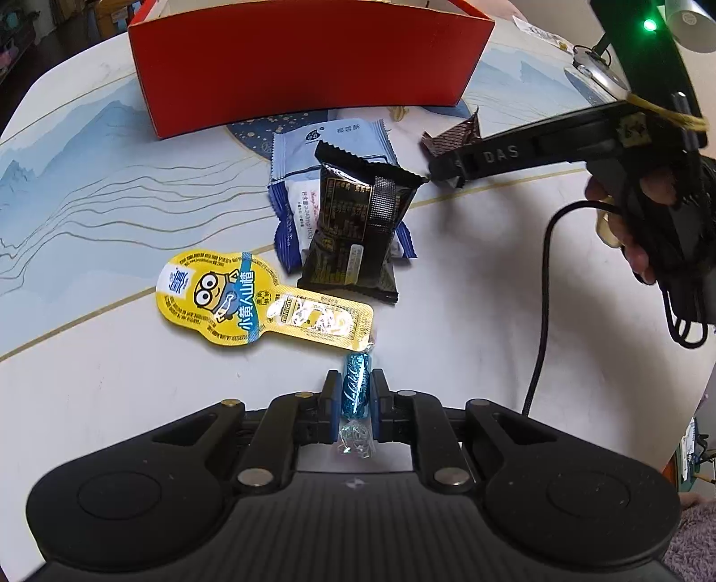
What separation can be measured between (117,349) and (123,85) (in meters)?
0.294

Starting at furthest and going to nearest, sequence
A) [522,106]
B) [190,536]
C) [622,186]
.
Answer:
[522,106] > [622,186] > [190,536]

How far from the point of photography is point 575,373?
0.645 ft

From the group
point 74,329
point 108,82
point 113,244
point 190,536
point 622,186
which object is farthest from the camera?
point 108,82

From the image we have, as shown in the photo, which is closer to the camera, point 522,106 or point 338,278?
point 338,278

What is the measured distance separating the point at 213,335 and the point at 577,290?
26.0 cm

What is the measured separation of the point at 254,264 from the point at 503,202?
0.196 metres

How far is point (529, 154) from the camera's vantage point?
132 mm

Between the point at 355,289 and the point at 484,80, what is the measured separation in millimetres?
345

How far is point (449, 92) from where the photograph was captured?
0.263 metres

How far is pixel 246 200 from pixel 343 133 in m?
0.082

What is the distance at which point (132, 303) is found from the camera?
0.545 ft

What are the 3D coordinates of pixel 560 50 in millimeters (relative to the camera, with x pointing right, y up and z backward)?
(492, 592, -516)

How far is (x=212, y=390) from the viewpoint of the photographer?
0.158 metres

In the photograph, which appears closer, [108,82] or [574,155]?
[574,155]

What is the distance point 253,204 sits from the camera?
0.204 m

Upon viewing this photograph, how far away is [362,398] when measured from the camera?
137mm

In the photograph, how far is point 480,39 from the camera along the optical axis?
7.99 inches

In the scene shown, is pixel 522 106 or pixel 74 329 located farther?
pixel 522 106

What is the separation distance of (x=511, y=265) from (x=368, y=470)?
0.546ft

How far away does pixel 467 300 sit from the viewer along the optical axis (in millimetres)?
203

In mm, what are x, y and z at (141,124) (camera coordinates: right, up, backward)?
(-186, 152, -219)

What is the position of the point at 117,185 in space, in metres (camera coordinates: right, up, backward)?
(-0.176, 0.084, -0.193)
